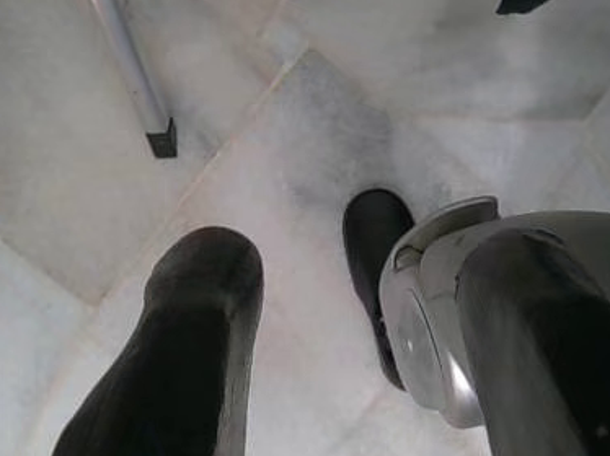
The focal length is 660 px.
From where the picture was taken, point x=349, y=18 is about 59.6 centimetres away.
In camera coordinates, point x=142, y=106 has a depth of 55.7 centimetres.
The camera is separated from point x=464, y=101 by 59.7 centimetres.
The actual distance between point x=504, y=186 and point x=467, y=132 is close to 6.0 centimetres.
Relative to the camera, point x=154, y=103 sits at a depth of 56.0 centimetres.
The range from the camera to point x=504, y=186 is 60.1 centimetres.
From the look of it, point x=542, y=124 is 59.6 centimetres from the camera.
The camera is separated from point x=467, y=132 by 59.9 centimetres.
